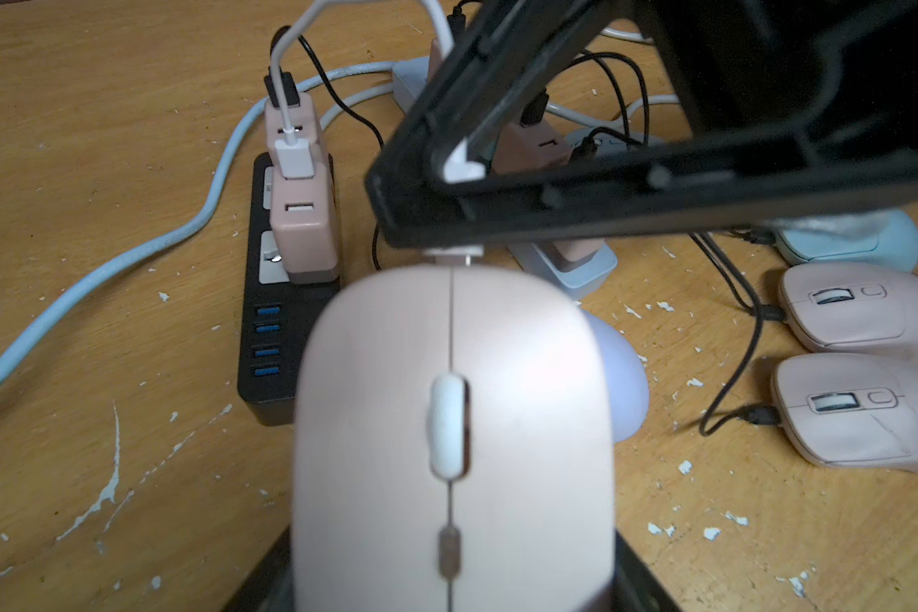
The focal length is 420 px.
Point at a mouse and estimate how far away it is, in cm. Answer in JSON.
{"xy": [454, 518], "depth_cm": 6.4}
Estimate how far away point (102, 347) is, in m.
0.222
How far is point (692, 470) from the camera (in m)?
0.220
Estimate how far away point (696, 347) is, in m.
0.258
